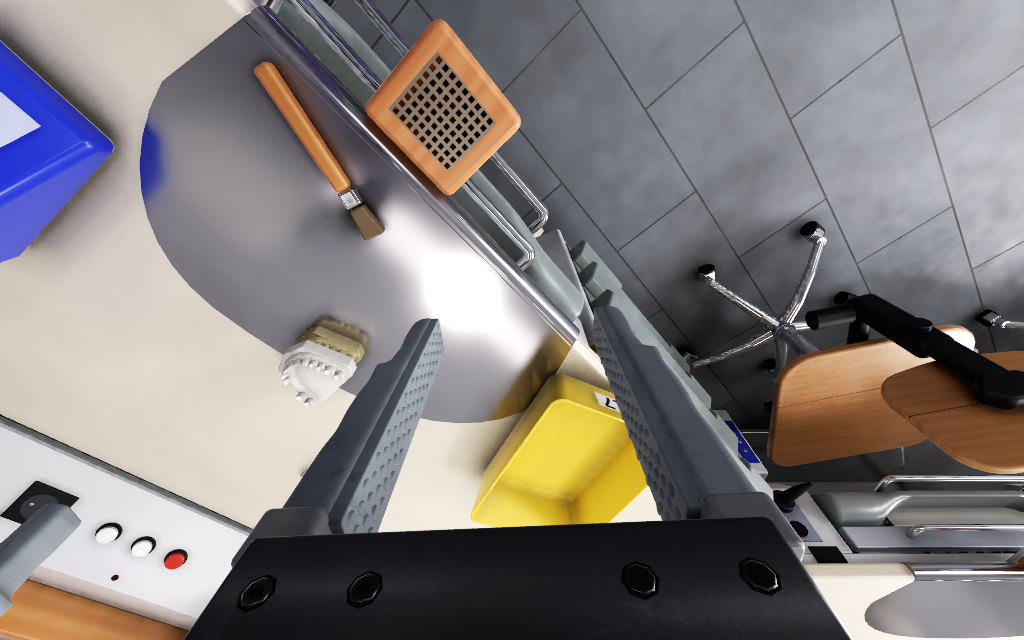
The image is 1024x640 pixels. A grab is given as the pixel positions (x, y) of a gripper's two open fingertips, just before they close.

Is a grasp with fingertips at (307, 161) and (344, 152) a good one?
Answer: Yes

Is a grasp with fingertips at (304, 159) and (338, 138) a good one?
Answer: Yes

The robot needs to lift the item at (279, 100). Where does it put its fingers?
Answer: [[308, 166], [344, 148]]

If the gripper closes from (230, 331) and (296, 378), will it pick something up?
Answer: No

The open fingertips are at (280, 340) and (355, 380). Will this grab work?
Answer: Yes

